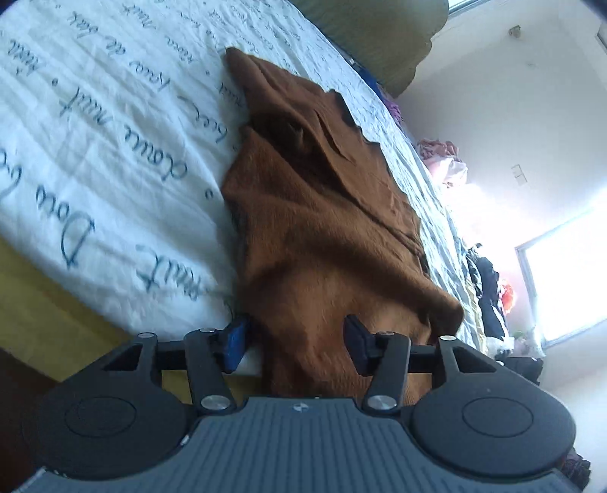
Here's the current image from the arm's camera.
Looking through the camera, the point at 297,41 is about 45.4 centimetres away.
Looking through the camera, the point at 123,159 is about 12.3 centimetres away.
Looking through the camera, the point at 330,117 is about 38.8 centimetres away.
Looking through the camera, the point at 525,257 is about 193.2 centimetres away.
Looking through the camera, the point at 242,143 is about 20.3 centimetres away.
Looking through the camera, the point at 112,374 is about 6.2 centimetres away.
